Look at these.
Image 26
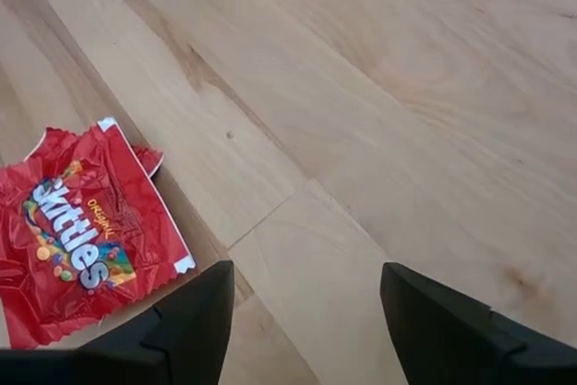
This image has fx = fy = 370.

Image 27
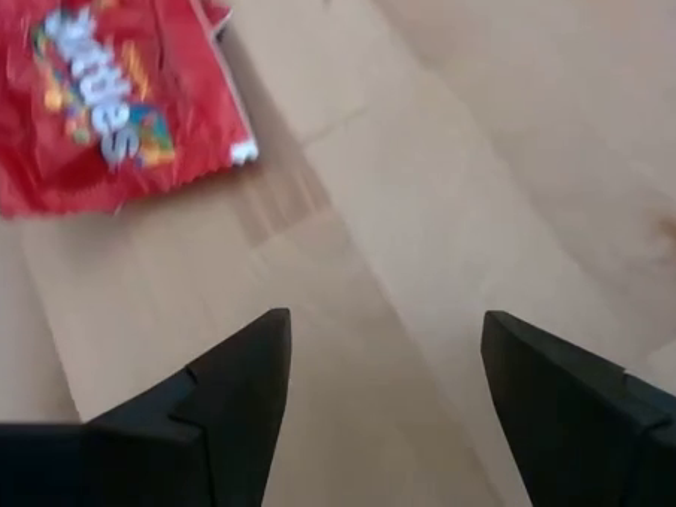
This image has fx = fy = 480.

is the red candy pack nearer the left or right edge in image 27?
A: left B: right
A

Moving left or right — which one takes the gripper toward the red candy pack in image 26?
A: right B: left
B

